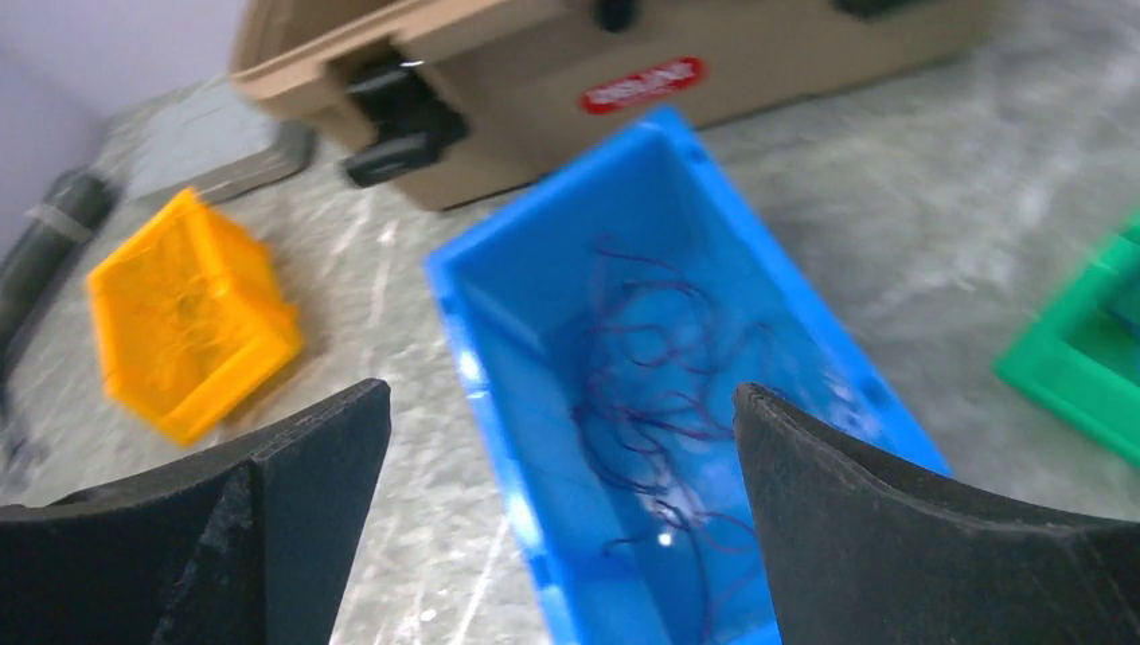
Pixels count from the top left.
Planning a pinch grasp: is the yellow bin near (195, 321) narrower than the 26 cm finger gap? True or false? True
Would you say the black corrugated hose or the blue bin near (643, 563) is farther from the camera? The black corrugated hose
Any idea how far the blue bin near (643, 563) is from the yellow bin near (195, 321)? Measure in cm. 46.9 cm
